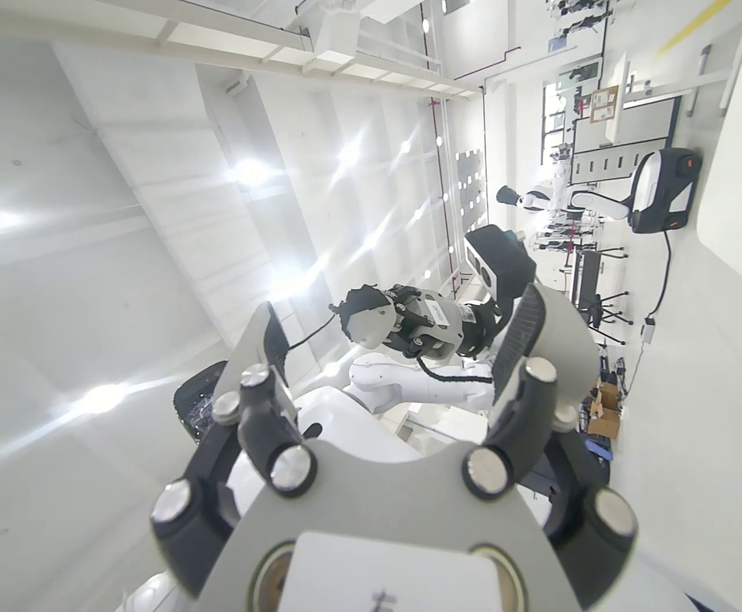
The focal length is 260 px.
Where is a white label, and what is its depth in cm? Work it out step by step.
Pixel: (333, 572)
Opposite edges: (288, 572), (496, 572)
Size in the image = 496 - 288 = 208 px
Actual size ≈ 3.6 cm
Distance from the camera = focal length · actual size / size in the image = 260 · 3.6 / 208 = 4.5 cm
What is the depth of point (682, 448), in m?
1.85
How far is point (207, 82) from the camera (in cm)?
414.7
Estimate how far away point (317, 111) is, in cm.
508.3
